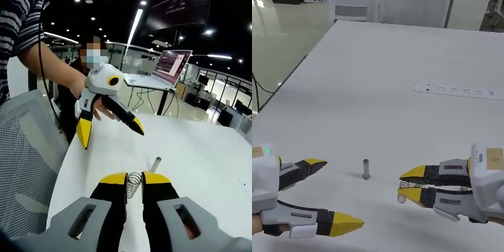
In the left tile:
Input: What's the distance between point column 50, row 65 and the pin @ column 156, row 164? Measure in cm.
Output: Around 35.2 centimeters, point to point.
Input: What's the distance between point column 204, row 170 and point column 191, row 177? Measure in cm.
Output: Around 6.6 centimeters, point to point.
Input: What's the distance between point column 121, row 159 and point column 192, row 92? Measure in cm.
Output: Around 483.4 centimeters, point to point.
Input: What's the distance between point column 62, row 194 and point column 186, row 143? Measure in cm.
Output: Around 42.9 centimeters, point to point.
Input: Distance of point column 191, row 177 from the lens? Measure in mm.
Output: 245 millimeters, roughly.
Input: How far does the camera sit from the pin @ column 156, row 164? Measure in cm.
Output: Estimated at 22.2 centimeters.
